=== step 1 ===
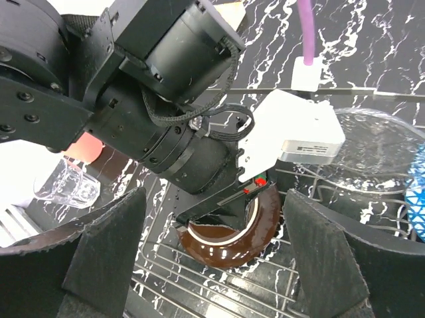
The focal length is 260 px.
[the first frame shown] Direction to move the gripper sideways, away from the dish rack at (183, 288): right.
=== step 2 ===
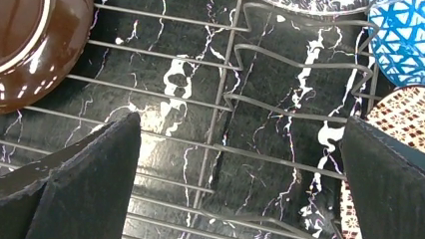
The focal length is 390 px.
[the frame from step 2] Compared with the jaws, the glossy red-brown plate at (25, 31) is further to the left in the image.
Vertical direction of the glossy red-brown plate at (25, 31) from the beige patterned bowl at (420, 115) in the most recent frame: up
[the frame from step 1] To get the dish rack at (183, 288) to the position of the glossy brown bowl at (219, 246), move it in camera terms 5.0 centimeters right, 7.1 centimeters up and 3.4 centimeters back.
